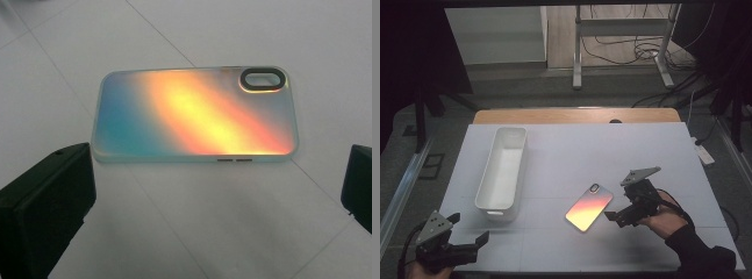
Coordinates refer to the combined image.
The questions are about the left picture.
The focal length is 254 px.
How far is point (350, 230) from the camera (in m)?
0.156
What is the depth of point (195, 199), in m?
0.172
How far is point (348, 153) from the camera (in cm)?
17.3
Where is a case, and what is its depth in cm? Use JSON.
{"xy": [198, 116], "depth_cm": 18.3}
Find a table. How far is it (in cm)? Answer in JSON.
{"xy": [355, 53], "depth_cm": 20.1}
